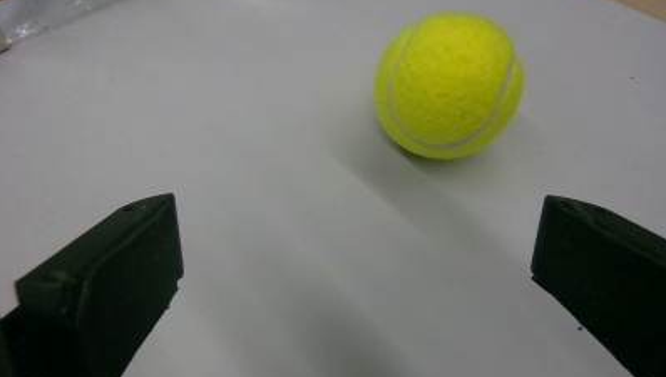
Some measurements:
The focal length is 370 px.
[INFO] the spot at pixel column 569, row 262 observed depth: 8 cm.
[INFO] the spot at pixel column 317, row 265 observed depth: 17 cm.
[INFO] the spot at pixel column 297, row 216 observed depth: 18 cm.
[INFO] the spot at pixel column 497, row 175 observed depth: 19 cm.
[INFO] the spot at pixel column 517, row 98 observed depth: 15 cm.
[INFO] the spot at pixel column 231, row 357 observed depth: 15 cm.
